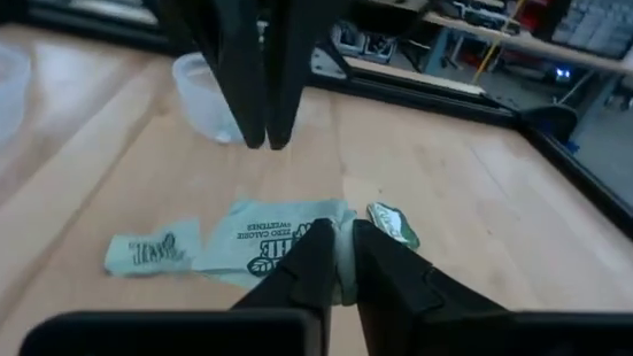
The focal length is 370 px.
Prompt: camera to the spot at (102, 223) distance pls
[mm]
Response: 235

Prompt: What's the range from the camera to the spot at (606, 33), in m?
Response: 2.064

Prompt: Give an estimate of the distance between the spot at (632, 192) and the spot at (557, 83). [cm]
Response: 165.3

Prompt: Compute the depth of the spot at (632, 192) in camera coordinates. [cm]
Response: 247.8

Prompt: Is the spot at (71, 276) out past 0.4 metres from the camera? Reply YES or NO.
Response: NO.

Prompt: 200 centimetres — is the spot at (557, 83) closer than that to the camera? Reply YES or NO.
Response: NO.

